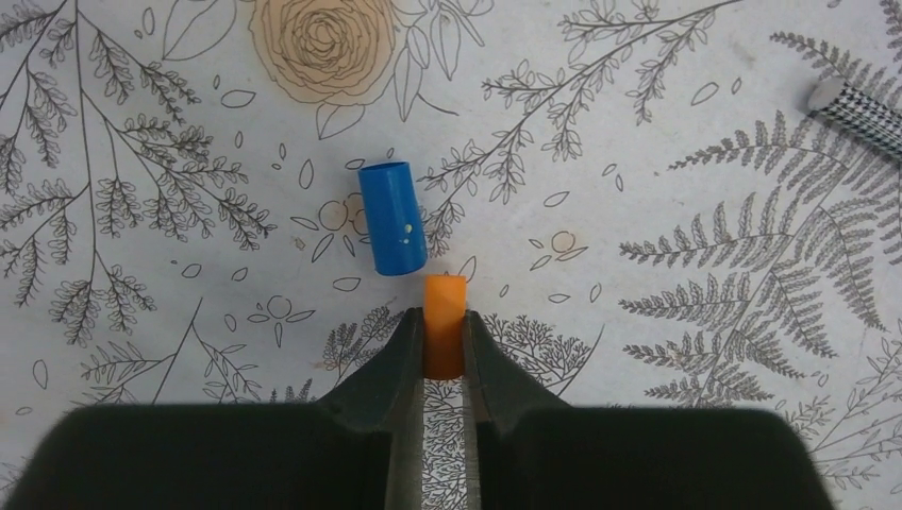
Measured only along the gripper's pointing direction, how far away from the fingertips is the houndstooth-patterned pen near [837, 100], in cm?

3.7 cm

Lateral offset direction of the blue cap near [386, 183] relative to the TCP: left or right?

Left

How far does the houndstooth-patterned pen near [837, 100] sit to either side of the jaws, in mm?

112 mm to the right

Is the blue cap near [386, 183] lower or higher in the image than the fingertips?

Higher

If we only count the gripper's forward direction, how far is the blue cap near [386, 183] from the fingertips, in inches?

0.6 in

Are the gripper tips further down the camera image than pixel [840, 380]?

No

